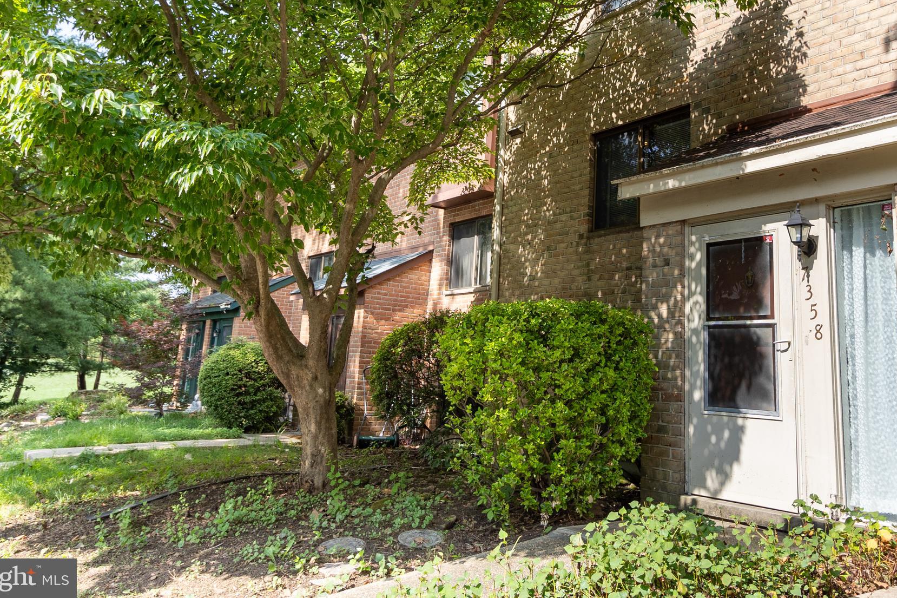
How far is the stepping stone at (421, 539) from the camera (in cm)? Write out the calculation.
Opposite edges: (397, 538), (444, 538)
Real size ≈ 40.4 cm
Size in the image = 444 - 397 = 47 px
Focal length ≈ 700 px
Distance from the camera = focal length · real size / size in the image = 700 · 40.4 / 47 = 601.7 cm
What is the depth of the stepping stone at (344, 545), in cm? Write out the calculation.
Opposite edges: (317, 547), (365, 545)
Real size ≈ 40.3 cm
Size in the image = √((365 - 317)² + (547 - 545)²) = 48 px
Distance from the camera = focal length · real size / size in the image = 700 · 40.3 / 48 = 587.7 cm
